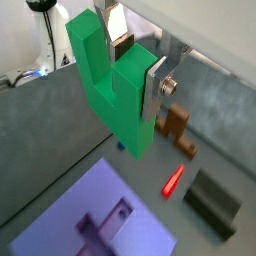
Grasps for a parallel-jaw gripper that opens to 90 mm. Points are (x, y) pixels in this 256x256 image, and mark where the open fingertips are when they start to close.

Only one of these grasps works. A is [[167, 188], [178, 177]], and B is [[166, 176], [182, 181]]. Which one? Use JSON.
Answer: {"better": "B", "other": "too_narrow"}

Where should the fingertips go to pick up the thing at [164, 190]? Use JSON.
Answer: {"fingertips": [[167, 175], [179, 187]]}

